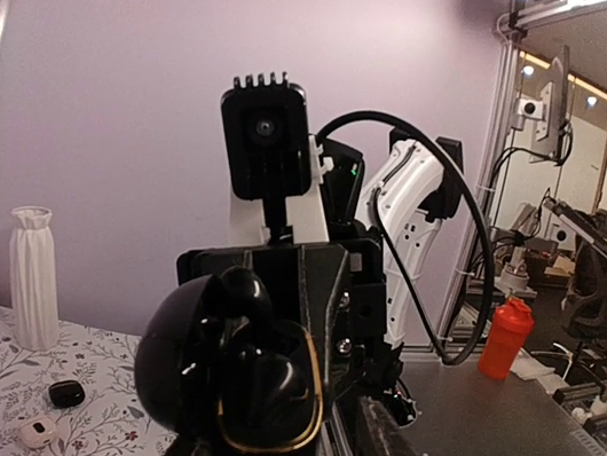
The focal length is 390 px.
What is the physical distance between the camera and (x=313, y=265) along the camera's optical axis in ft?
0.51

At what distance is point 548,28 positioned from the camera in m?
0.54

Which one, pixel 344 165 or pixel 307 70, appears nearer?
pixel 344 165

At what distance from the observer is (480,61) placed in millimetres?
690

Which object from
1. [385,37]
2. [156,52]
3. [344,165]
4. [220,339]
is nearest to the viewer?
[220,339]

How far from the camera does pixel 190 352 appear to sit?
0.07 meters

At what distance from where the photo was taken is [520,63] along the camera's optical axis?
2.223ft

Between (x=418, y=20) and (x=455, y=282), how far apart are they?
21.31 inches

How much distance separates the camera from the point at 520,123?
70.9cm

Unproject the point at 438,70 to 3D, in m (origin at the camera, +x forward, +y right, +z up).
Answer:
(0.685, 0.262, 0.303)

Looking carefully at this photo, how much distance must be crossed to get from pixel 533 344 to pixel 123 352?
2951 mm

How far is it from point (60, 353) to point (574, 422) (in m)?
0.97

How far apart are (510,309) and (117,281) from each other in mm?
803

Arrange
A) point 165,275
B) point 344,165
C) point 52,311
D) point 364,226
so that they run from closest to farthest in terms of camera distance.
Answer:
point 344,165
point 364,226
point 52,311
point 165,275

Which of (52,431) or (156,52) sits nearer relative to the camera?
(52,431)

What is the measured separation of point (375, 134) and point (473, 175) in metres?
0.23

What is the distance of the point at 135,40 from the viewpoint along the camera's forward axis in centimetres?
59.9

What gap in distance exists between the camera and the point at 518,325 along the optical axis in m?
0.70

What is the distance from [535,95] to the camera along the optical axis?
0.68 meters

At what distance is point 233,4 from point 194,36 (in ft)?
0.30

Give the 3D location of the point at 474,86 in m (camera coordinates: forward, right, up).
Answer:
(0.702, 0.347, 0.283)

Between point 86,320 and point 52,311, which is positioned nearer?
point 52,311

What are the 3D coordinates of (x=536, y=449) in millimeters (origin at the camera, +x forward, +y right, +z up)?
(512, 399, -378)
